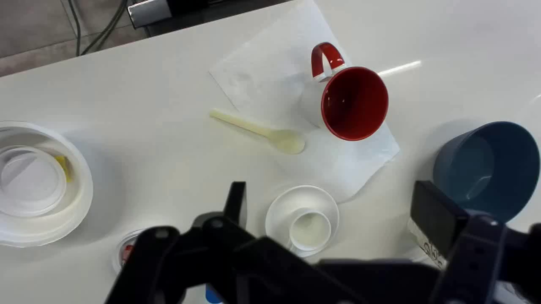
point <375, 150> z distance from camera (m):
0.503
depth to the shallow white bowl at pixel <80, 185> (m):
0.391
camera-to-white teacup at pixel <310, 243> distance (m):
0.494
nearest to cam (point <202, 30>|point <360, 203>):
point <202, 30>
